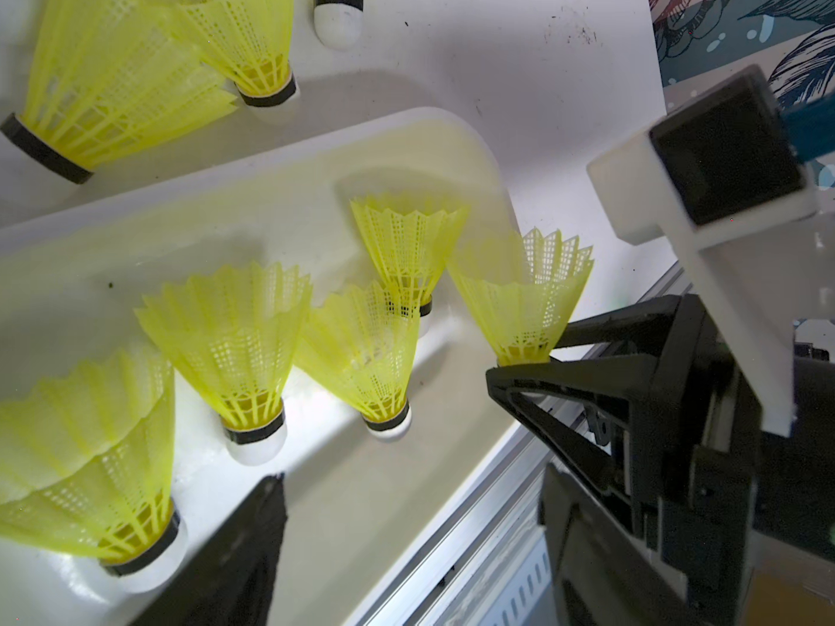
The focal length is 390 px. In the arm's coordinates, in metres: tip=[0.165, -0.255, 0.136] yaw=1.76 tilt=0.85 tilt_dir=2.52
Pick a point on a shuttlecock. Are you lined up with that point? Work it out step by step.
Shuttlecock: pixel (222, 322)
Spot straight below the gripper: (278, 408)
Error right in the image ≈ -0.025 m
Error up in the image ≈ 0.035 m
Image right, in the arm's axes = (cos(yaw), sin(yaw)) = (cos(1.76), sin(1.76)) = (-0.188, 0.982)
Image up, in the arm's axes = (-sin(yaw), cos(yaw)) = (-0.982, -0.188)
Move = error right × image right + error up × image up = -0.025 × (-0.188, 0.982) + 0.035 × (-0.982, -0.188) = (-0.030, -0.031) m
Goal = tip + move = (0.165, -0.255) + (-0.030, -0.031) = (0.135, -0.286) m
Distance to move = √((-0.030)² + (-0.031)²) = 0.043 m
Lined up (within 0.02 m)? 0.043 ≥ 0.02, so no
